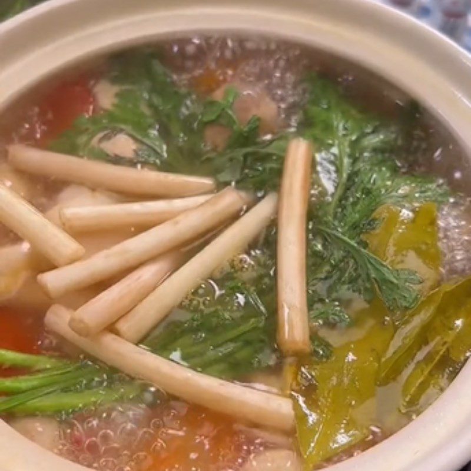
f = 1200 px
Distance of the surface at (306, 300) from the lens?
461 mm
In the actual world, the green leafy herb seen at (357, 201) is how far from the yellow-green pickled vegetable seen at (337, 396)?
93 mm
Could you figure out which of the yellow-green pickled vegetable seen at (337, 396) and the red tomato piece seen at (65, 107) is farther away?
the red tomato piece
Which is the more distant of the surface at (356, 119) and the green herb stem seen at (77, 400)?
the surface at (356, 119)
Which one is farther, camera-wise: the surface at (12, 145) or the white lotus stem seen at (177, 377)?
the surface at (12, 145)
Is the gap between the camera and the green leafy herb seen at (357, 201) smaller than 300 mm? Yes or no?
no
